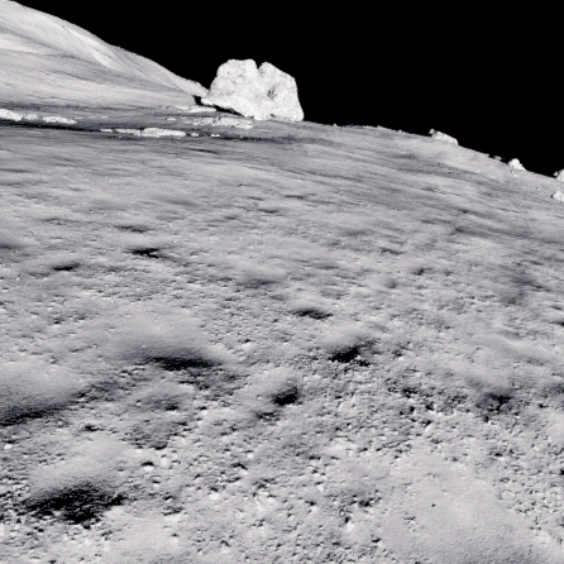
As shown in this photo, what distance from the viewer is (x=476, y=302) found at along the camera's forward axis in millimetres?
8396

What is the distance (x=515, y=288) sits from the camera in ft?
31.6

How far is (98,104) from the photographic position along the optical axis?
37.6 meters

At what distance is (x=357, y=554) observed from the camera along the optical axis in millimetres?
3420

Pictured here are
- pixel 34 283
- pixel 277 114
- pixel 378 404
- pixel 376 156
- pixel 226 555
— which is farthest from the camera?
pixel 277 114

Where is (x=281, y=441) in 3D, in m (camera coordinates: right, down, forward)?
(0.00, 1.69, 4.30)

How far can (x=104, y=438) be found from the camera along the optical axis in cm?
391

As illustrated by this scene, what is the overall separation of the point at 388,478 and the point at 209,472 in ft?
6.02

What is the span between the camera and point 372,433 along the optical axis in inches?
184

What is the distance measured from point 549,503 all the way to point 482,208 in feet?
54.8

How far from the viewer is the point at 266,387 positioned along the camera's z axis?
16.3 ft

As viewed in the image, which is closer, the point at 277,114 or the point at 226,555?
the point at 226,555

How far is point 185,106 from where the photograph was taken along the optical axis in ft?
138

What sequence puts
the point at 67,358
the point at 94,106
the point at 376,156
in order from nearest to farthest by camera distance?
the point at 67,358 → the point at 376,156 → the point at 94,106

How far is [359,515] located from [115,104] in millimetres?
43366

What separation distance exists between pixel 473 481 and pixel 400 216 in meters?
9.91

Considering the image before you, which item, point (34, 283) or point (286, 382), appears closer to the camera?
point (286, 382)

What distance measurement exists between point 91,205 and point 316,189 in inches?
295

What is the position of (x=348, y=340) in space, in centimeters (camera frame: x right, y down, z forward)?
(103, 90, 620)

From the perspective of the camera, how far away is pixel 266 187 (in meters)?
12.8

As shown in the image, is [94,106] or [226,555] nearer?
[226,555]

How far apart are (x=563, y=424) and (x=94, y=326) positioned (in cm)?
647

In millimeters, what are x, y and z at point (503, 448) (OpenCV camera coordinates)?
(2718, 2029, 4858)
